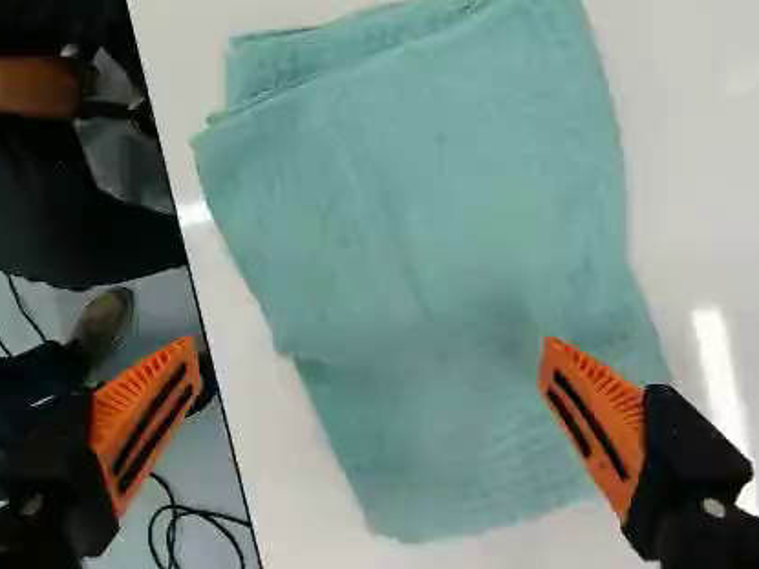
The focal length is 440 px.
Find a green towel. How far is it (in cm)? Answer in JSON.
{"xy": [428, 216], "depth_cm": 19.7}
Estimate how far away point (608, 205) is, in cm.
18.8
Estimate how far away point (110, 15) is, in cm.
50.4
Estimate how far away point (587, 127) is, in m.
0.186
